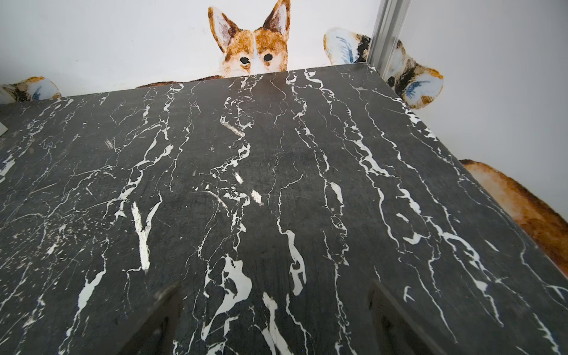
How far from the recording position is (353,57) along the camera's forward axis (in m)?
0.422

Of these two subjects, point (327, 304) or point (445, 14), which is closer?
point (327, 304)

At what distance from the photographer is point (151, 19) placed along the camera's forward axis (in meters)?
0.343

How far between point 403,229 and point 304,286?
0.350 ft

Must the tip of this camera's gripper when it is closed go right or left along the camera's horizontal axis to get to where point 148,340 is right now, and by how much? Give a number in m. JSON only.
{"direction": "left", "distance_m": 0.048}

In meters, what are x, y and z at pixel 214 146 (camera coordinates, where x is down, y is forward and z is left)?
(-0.043, 0.272, 0.083)

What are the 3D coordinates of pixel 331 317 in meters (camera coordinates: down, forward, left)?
(0.097, 0.149, -0.042)

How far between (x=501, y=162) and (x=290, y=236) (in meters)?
0.272

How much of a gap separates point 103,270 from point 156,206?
0.068m

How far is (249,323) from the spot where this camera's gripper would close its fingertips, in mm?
77

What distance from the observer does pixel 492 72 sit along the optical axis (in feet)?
0.791

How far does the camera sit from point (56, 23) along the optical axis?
33.2 cm

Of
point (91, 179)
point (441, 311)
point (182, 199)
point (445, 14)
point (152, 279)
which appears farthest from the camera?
point (445, 14)

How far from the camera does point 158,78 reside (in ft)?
1.334

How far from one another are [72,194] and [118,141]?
0.088 m

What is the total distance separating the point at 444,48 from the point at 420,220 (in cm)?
26.4

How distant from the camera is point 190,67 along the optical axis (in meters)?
0.399

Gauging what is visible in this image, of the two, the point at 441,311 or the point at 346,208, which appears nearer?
the point at 441,311

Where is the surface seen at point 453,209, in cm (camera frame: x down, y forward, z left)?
(2.7, 19.6, -17.6)

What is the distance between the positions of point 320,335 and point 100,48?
0.528m

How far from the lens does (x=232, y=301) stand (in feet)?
0.524

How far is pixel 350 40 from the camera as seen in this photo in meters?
0.401

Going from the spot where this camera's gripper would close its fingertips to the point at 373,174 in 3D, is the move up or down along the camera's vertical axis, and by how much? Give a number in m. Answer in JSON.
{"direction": "up", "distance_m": 0.056}

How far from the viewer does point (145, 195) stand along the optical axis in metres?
0.229

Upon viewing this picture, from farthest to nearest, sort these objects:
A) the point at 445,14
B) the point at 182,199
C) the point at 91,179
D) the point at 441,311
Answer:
the point at 445,14 → the point at 91,179 → the point at 182,199 → the point at 441,311

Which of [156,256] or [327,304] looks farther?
[156,256]

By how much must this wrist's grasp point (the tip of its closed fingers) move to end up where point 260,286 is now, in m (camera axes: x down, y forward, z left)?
(0.032, 0.070, 0.013)
